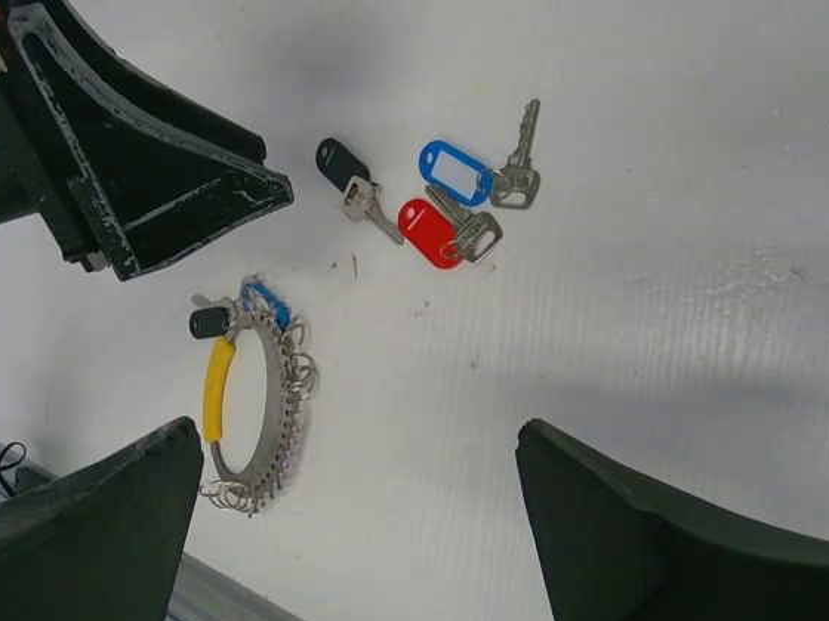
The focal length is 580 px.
In a top-to-bottom list of what's in the photo, would the blue tag at pixel column 252, row 284 be placed after the blue-tagged key at pixel column 446, row 166?
Answer: yes
Which way would a fan aimed from the blue-tagged key at pixel column 446, row 166 at the blue tag at pixel column 252, row 284 push the air, right or left as seen by the camera?
Answer: left
From the camera's view, to sweep the blue-tagged key at pixel column 446, row 166 away from the gripper, do you sweep to the right?
Answer: yes
Is it true that the blue tag at pixel column 252, row 284 is anywhere but the left half of the image?
Answer: no
